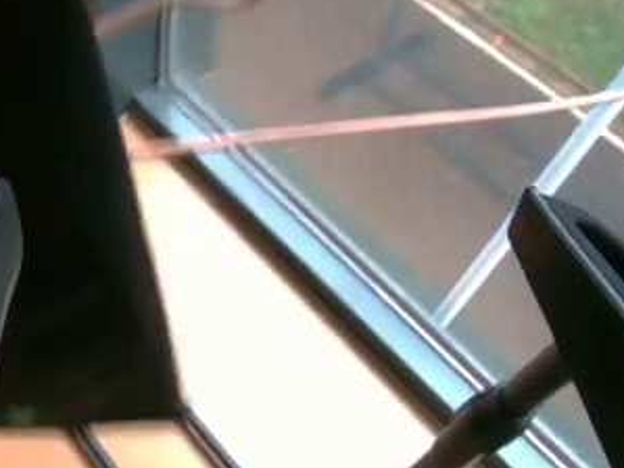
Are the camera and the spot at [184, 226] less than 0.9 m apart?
No
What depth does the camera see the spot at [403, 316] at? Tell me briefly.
Roughly 1.27 m from the viewpoint.
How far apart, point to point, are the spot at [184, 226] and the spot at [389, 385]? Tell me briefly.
About 0.51 m.
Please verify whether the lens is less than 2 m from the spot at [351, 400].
Yes
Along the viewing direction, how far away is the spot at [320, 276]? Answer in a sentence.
Its depth is about 1.29 m.
